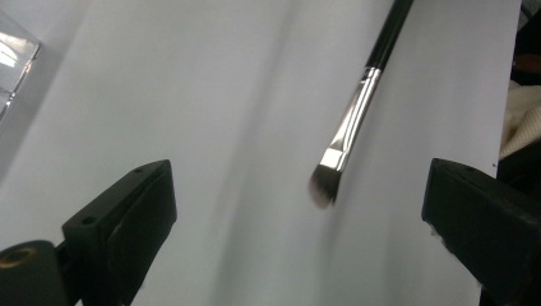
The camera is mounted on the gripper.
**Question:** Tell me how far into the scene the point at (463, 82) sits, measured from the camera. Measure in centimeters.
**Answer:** Around 19.1 cm.

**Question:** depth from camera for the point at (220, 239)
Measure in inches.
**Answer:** Around 6.5 in.

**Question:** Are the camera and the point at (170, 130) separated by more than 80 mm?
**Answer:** Yes.

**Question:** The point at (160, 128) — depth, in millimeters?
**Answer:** Around 180 mm.

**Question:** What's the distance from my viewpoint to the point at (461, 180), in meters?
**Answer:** Around 0.078 m.

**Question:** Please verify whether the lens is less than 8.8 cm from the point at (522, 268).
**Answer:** Yes.

